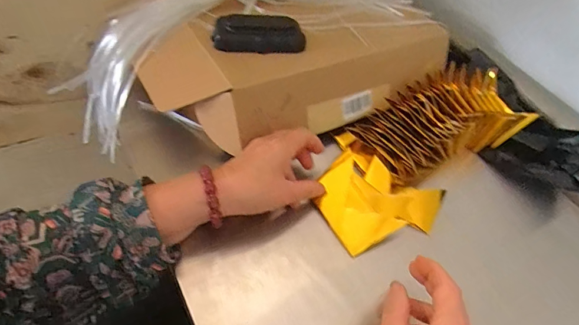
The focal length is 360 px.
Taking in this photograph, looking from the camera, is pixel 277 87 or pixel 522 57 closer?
pixel 277 87

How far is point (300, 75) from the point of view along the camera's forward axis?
424mm

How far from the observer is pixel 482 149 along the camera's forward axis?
509 mm

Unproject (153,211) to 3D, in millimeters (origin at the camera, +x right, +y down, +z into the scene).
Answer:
(-123, 44, 326)

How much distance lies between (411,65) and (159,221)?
1.281 ft

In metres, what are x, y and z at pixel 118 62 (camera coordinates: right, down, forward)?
(-0.209, -0.122, 0.442)

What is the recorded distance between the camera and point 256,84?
395mm

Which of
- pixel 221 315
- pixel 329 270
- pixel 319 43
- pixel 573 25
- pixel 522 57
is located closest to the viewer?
pixel 221 315

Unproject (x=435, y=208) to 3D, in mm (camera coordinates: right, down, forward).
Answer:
(177, 56, 438)

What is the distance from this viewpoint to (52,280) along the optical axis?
12.08 inches

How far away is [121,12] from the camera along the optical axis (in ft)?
1.517

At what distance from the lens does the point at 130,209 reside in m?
0.322

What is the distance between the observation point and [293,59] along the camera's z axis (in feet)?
1.415

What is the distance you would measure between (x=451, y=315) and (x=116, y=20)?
0.487 meters

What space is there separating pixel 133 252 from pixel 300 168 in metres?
0.213

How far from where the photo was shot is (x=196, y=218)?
33.9 centimetres

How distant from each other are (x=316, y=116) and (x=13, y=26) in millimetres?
397

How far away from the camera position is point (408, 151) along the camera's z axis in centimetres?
45.7

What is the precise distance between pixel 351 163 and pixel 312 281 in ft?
0.484

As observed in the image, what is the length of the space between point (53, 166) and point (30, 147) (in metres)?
0.055

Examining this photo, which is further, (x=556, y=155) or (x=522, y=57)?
(x=522, y=57)

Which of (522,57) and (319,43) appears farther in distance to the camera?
(522,57)

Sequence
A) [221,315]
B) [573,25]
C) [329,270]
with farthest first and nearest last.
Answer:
[573,25], [329,270], [221,315]
